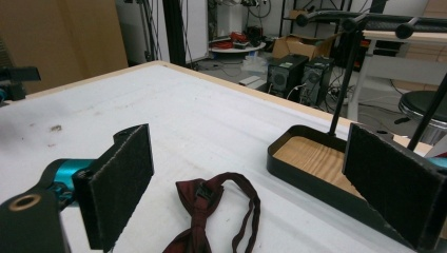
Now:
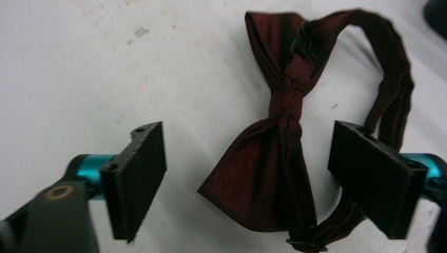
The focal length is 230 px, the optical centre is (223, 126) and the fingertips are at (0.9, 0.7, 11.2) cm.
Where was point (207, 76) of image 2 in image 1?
[157, 217]
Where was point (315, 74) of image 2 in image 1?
[212, 204]
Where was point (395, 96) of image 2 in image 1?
[253, 208]
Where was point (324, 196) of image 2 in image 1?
out of view
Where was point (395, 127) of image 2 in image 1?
[256, 222]
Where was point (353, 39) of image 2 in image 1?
[234, 185]
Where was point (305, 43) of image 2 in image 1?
[203, 191]
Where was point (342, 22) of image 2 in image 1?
[219, 179]
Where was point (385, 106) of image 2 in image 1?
[250, 214]
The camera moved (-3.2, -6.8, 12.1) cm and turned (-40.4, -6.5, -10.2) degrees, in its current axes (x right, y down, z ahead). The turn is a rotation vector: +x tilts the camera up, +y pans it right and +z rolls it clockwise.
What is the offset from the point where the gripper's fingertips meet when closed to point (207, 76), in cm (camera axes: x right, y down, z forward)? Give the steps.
Match in image 1: (157, 217)
Lens distortion: small, but the point shifts too little to triangulate reliably
Estimated depth: about 13.8 cm
Right of the camera = (x - centre x) * depth / focal length = (207 - 223) * 13.8 / 230 = -1.0 cm
Down from the camera = (y - centre y) * depth / focal length = (76 - 126) * 13.8 / 230 = -3.0 cm
Offset = (right, down, depth) - fingertips = (-1.0, -3.0, 13.8) - (0.9, 0.7, 11.2) = (-1.9, -3.7, 2.6) cm
Between the fingers? no
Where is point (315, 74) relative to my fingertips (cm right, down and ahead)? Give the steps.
Match in image 1: (212, 204)
Lens distortion: small
Without the rotation = (212, 204) rotated by (40.4, 6.5, 10.2) degrees = (240, 35)
Shift in x = 240 - 315 = -75 px
Pixels from centre = 240 - 223 = 17 px
Depth = (focal length * move right - pixels from centre * move ahead) / shift = (230 * (-3.2) - 17 * 12.1) / (-75) = (-736 - 205.7) / (-75) = -941.7 / (-75) = 12.6 cm
Right of the camera = (x - centre x) * depth / focal length = (315 - 223) * 12.6 / 230 = 5.0 cm
Down from the camera = (y - centre y) * depth / focal length = (74 - 126) * 12.6 / 230 = -2.8 cm
Offset = (right, down, depth) - fingertips = (5.0, -2.8, 12.6) - (0.9, 0.7, 11.2) = (4.1, -3.5, 1.4) cm
Between the fingers? no
